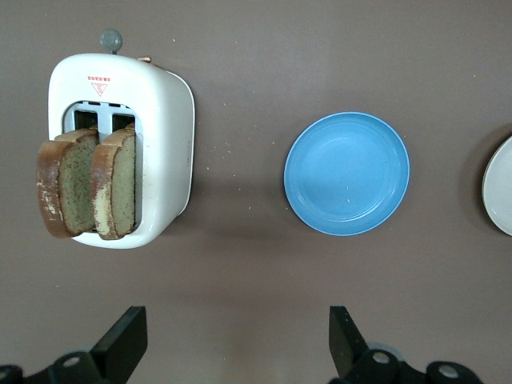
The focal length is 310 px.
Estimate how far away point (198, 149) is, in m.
0.501
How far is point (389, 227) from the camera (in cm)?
53.2
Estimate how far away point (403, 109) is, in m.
0.486
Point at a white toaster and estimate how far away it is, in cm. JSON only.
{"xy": [167, 136], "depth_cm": 35.6}
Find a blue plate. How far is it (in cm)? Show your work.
Pixel: (347, 172)
Endpoints: (283, 174), (410, 174)
Apparent size = 410 − 283 = 127 px
Real size ≈ 20.0 cm
Distance = focal length × real size / apparent size = 310 × 20.0 / 127 = 48.8 cm
